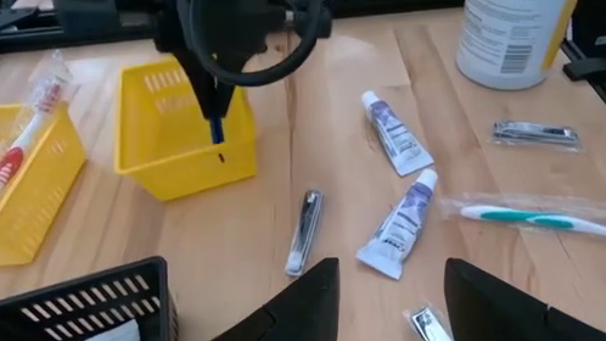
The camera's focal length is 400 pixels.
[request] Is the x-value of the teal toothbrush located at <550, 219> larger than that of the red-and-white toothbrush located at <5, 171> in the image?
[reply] yes
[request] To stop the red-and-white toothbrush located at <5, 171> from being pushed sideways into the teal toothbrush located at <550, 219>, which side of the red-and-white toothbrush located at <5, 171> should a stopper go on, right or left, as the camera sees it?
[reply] right
